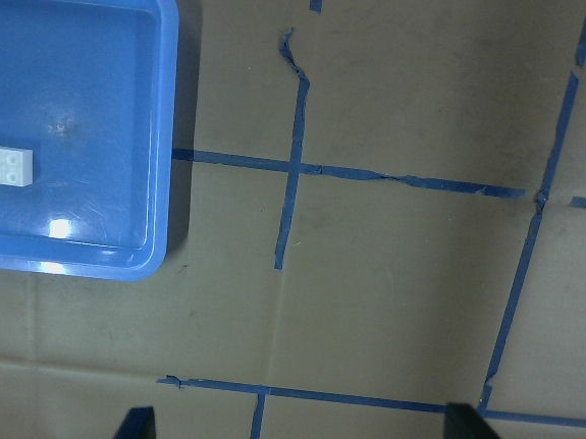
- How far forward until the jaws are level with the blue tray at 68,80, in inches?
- ~11.4 in
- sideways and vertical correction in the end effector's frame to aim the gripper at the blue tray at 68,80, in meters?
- 0.187 m left / 0.175 m up
